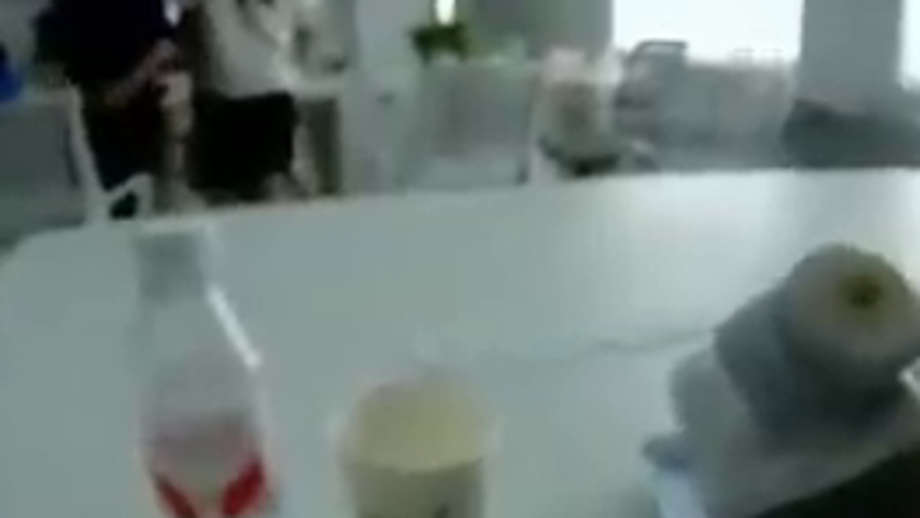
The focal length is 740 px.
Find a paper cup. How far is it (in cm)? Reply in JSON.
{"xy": [414, 439], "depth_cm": 32.8}
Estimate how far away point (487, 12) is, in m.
6.01
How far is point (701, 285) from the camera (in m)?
0.72
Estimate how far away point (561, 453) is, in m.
0.43
